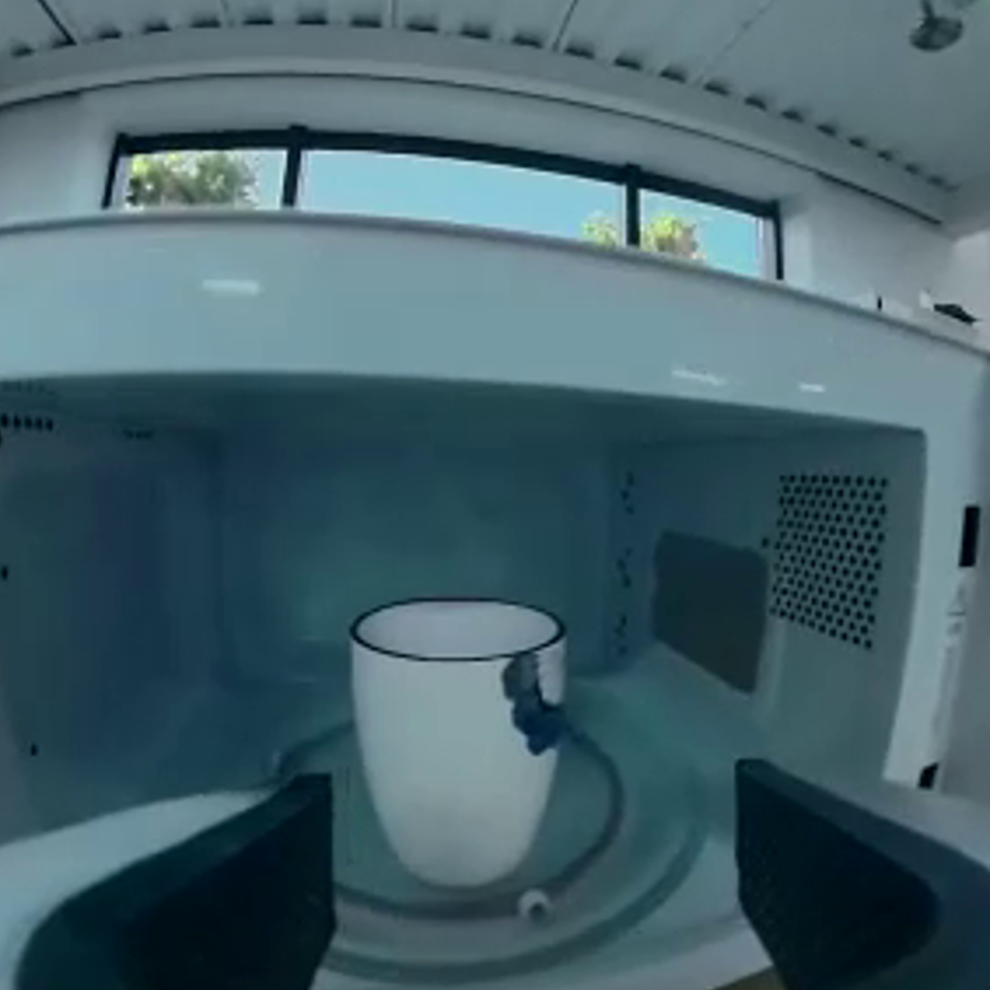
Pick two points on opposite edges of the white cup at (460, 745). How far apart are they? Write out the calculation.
Real size ≈ 7.0 cm
Edge pixels: (358, 745), (561, 745)
Size in the image = 561 − 358 = 203 px
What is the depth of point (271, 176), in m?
2.024
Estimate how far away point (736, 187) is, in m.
2.416
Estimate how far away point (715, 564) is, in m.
0.277
